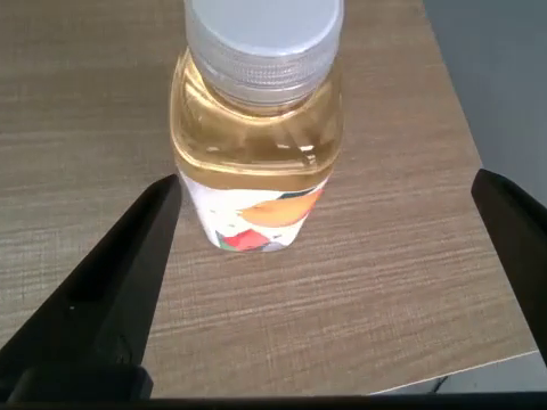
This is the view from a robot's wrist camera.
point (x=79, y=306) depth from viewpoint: 7.8 centimetres.
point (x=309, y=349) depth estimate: 23.2 centimetres.
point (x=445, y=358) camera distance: 24.0 centimetres.
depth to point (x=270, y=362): 22.8 centimetres.
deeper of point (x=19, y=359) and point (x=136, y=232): Point (x=136, y=232).
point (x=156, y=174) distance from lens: 25.5 centimetres.
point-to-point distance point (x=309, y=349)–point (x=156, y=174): 15.2 centimetres.
